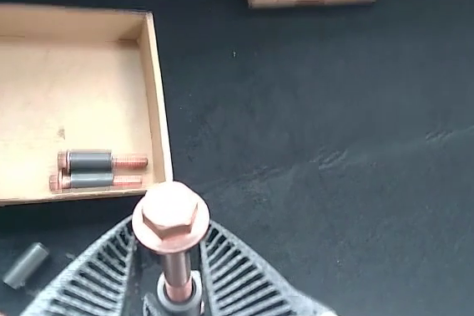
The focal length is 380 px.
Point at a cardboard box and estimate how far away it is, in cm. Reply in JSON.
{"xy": [49, 79], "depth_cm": 31.2}
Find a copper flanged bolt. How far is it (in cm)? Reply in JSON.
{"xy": [172, 215], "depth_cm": 10.7}
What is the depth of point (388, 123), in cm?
40.0
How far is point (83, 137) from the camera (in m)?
0.309
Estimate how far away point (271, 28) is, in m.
0.384
